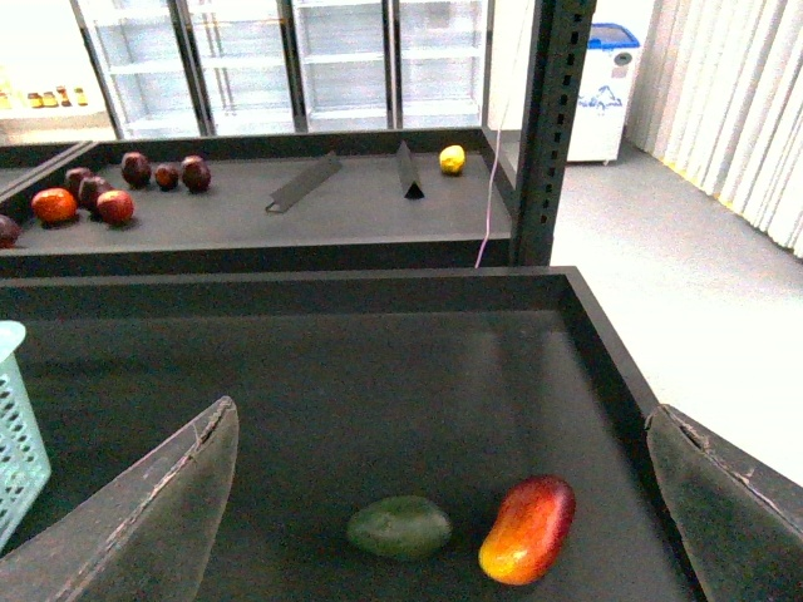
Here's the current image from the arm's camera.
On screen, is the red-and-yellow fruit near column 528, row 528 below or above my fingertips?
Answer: Below.
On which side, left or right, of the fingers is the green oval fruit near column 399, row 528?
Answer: Left.
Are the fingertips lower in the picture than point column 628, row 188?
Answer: Yep.
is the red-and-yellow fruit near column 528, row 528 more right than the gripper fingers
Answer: Yep.
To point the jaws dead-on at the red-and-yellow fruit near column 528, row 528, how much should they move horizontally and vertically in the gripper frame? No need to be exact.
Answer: Right by 11 cm, down by 33 cm.
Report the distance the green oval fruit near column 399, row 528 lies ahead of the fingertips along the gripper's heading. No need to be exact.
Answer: 22 cm.
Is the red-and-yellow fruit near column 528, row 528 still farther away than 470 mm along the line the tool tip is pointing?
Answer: Nope.
